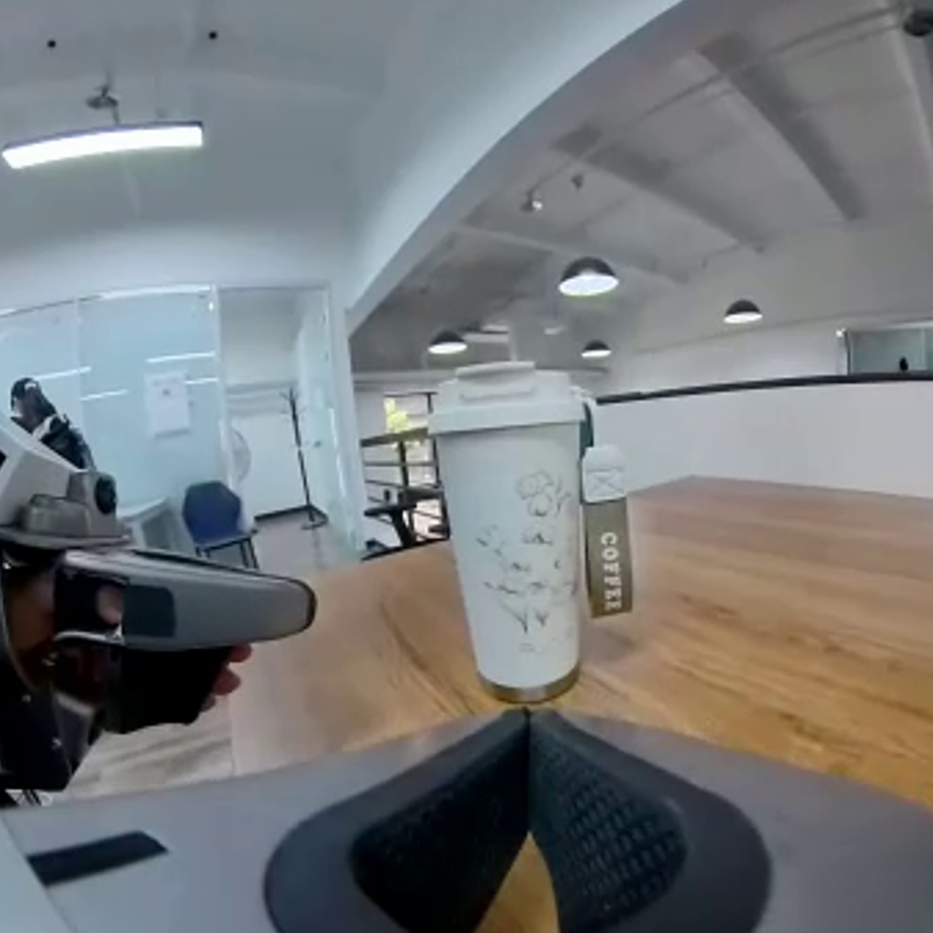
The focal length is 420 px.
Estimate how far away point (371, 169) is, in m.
2.694
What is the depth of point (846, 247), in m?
4.290
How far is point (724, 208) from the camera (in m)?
4.402
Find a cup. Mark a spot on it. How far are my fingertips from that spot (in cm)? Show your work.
Where the fingertips would meet: at (502, 701), depth ≈ 10.7 cm
Cup: at (525, 536), depth ≈ 22.3 cm
Ahead = object depth - fingertip depth = 22.3 - 10.7 = 11.6 cm
Right of the fingertips ≈ 0.6 cm
Down from the fingertips ≈ -3.6 cm
Straight-line distance = sqrt(ahead^2 + right^2 + down^2) = sqrt(11.6^2 + 0.6^2 + (-3.6)^2) = 12.2 cm
